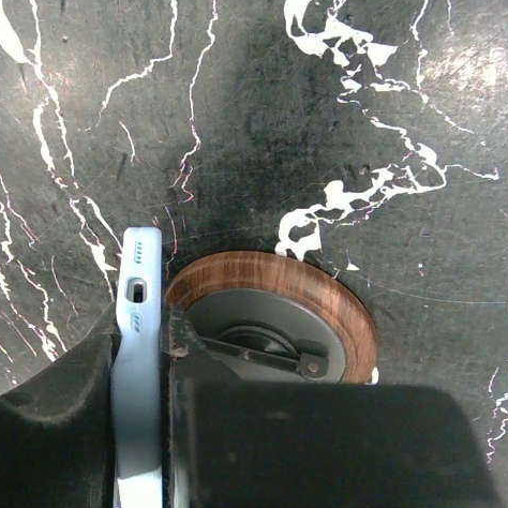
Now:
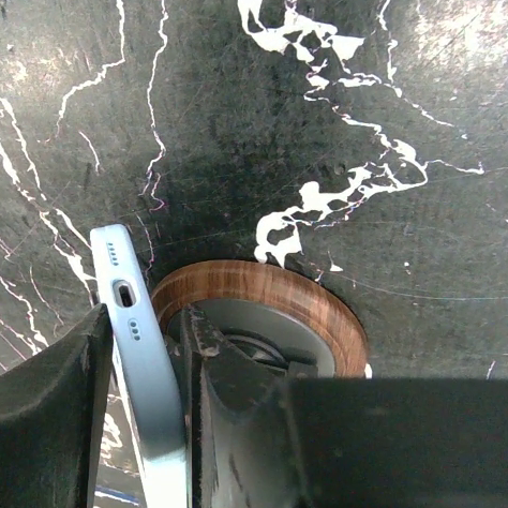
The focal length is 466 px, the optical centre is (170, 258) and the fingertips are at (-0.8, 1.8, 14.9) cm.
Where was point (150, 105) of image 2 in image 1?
[191, 100]
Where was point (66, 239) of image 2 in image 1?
[93, 228]
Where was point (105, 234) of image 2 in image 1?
[137, 234]
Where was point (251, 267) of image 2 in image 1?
[266, 257]
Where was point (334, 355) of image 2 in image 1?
[345, 347]
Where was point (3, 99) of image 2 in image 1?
[50, 87]
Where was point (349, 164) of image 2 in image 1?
[374, 165]
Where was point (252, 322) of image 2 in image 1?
[265, 312]
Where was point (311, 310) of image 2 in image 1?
[323, 300]
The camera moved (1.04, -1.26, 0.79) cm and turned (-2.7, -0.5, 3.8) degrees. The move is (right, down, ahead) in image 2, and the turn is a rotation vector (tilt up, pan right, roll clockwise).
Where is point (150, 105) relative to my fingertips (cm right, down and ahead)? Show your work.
Same point in image 1: (191, 100)
Lens distortion: small
With the camera's turn undone = (191, 100) rotated by (2.7, 0.5, -3.8) degrees = (184, 74)
Disparity in x = 184 - 150 = 34 px
Pixels from centre = 184 - 170 = 14 px
Depth = (focal length * move right - pixels from centre * move ahead) / disparity = (466 * 1.04 - 14 * 0.79) / 34 = (484.64 - 11.06) / 34 = 473.58 / 34 = 13.9 cm
Right of the camera = (x - centre x) * depth / focal length = (150 - 170) * 13.9 / 466 = -0.6 cm
Down from the camera = (y - centre y) * depth / focal length = (105 - 258) * 13.9 / 466 = -4.6 cm
Offset = (right, down, depth) - fingertips = (-0.6, -4.6, 13.9) - (-0.8, 1.8, 14.9) = (0.2, -6.4, -1.0) cm
If I closed now, would that point be between the fingertips? no
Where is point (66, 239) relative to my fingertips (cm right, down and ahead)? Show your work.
Same point in image 1: (93, 228)
Lens distortion: small
With the camera's turn undone = (93, 228) rotated by (2.7, 0.5, -3.8) degrees = (94, 211)
Disparity in x = 94 - 66 = 28 px
Pixels from centre = 94 - 170 = -76 px
Depth = (focal length * move right - pixels from centre * move ahead) / disparity = (466 * 1.04 - (-76) * 0.79) / 28 = (484.64 - (-60.04)) / 28 = 544.68 / 28 = 19.5 cm
Right of the camera = (x - centre x) * depth / focal length = (66 - 170) * 19.5 / 466 = -4.4 cm
Down from the camera = (y - centre y) * depth / focal length = (239 - 258) * 19.5 / 466 = -0.8 cm
Offset = (right, down, depth) - fingertips = (-4.4, -0.8, 19.5) - (-0.8, 1.8, 14.9) = (-3.6, -2.6, 4.6) cm
If I closed now, would that point be between the fingertips? no
